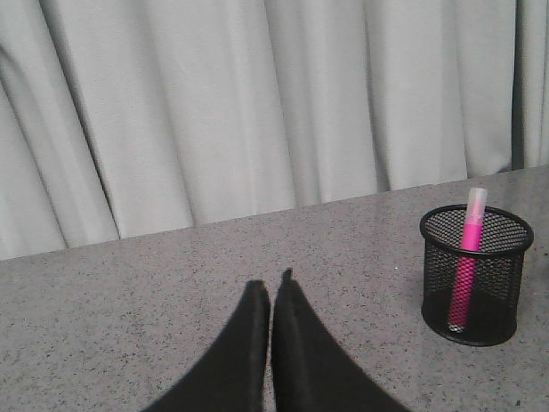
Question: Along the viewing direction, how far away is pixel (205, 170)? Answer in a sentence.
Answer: The camera sees pixel (205, 170) at a depth of 25.6 inches.

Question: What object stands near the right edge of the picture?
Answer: It is a black mesh cup-shaped holder.

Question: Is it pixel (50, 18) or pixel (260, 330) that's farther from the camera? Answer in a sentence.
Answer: Seen from the camera, of pixel (50, 18) and pixel (260, 330) the further one is pixel (50, 18).

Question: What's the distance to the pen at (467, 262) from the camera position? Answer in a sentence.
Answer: The z-distance from the camera to the pen at (467, 262) is 14.1 inches.

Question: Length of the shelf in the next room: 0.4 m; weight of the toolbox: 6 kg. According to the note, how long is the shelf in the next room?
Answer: The shelf in the next room is 0.4 m long.

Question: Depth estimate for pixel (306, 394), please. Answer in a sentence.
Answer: The z-distance from the camera to pixel (306, 394) is 2.6 inches.

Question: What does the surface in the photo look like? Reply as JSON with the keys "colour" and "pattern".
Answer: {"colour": "grey", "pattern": "speckled"}

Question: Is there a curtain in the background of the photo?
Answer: Yes, there is.

